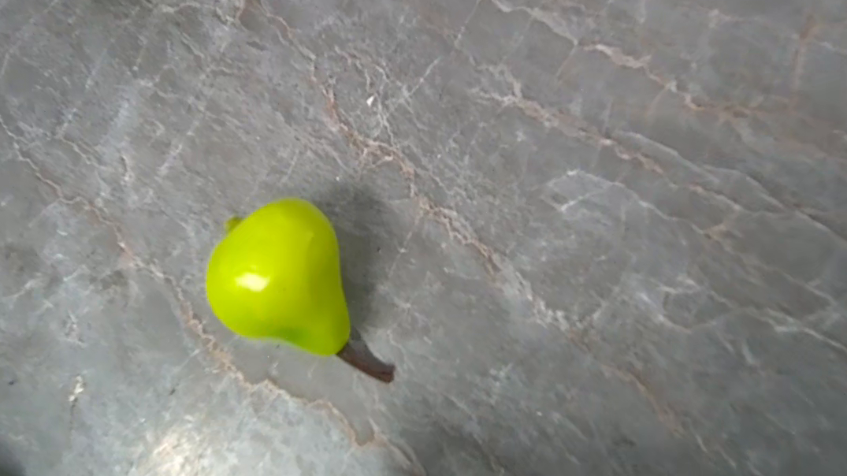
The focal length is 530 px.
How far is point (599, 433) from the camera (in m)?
0.117
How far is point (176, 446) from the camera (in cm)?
12.8
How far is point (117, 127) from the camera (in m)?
0.151
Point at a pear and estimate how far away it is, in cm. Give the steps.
Position in the image: (272, 269)
Edges: (235, 332), (342, 286)
Size in the image = sqrt((342 - 235)^2 + (332 - 286)^2) = 116 px
Actual size ≈ 2.3 cm
Distance from the camera = focal length * actual size / size in the image = 530 * 2.3 / 116 = 10.5 cm
